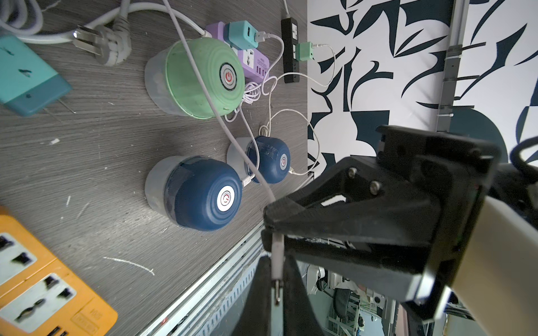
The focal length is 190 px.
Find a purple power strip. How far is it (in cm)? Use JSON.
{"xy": [255, 62], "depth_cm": 39.2}
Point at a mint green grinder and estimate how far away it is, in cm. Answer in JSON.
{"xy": [172, 85], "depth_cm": 21.4}
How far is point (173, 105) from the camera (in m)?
0.24
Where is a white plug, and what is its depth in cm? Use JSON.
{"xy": [107, 42], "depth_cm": 18.7}
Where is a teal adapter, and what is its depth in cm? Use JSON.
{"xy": [239, 32], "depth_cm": 29.4}
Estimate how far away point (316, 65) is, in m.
0.77
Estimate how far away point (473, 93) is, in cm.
55.9
